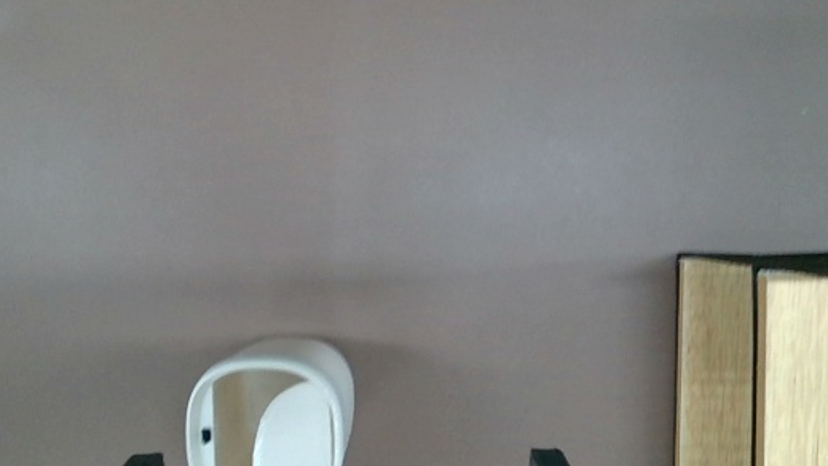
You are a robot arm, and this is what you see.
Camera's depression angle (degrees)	88
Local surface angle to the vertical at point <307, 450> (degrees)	88
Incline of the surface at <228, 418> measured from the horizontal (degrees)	51
